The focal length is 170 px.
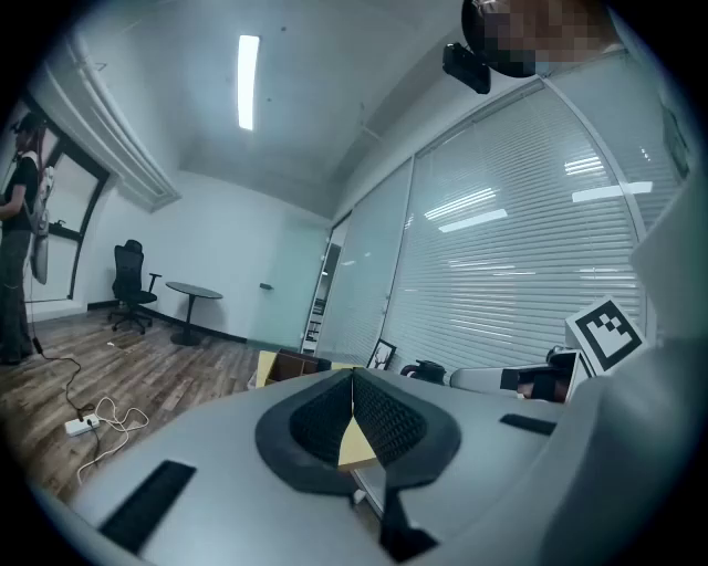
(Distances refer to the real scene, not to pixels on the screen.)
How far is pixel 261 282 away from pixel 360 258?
1840 millimetres

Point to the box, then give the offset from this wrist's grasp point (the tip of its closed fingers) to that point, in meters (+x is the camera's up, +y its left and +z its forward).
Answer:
(291, 363), offset (-0.221, 0.223, 0.411)

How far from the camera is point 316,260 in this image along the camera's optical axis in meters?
2.880

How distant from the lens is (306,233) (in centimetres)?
283.1

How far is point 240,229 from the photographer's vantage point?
2.376 m

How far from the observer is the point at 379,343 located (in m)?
0.942

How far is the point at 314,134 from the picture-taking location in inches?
85.18

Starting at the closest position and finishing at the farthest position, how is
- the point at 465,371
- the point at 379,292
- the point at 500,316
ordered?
the point at 465,371
the point at 500,316
the point at 379,292

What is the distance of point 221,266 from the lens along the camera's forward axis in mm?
2245

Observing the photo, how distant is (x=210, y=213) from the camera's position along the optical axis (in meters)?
2.154

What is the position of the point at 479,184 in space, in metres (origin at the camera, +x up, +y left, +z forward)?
(0.487, -0.612, 0.632)

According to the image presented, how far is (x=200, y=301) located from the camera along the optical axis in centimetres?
209.0

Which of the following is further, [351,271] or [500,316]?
[351,271]

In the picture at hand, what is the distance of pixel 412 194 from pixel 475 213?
579 millimetres

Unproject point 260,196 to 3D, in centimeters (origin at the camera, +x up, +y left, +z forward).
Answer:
(153.6, 164.8, 252.0)

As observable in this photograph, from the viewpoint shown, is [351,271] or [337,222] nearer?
[351,271]

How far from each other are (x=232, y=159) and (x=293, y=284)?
2690 mm

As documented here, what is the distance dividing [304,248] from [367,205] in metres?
1.484
